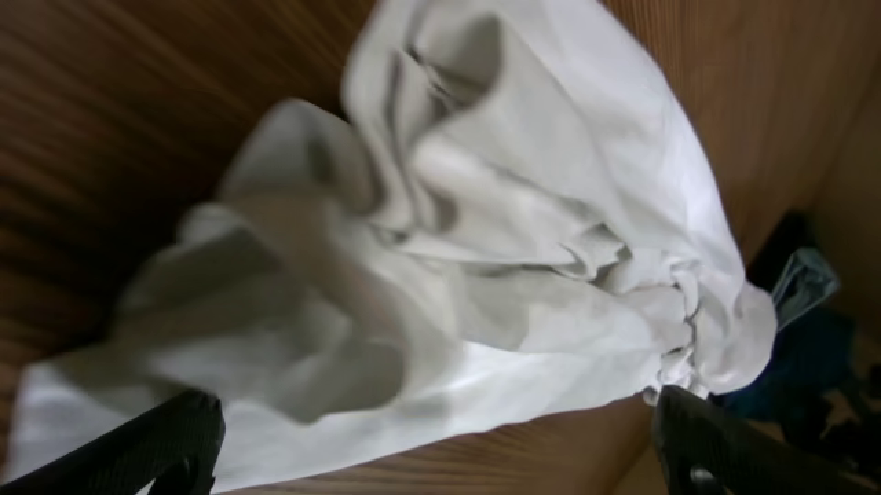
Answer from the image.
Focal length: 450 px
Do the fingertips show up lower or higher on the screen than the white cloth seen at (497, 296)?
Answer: In the image, the fingertips appear lower than the white cloth seen at (497, 296).
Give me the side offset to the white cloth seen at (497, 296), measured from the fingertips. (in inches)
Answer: Probably 0.7 in to the right.
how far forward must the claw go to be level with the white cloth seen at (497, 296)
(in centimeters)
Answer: Around 5.0 cm forward.
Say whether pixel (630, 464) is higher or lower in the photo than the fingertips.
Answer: Pixel (630, 464) is lower in the photo.
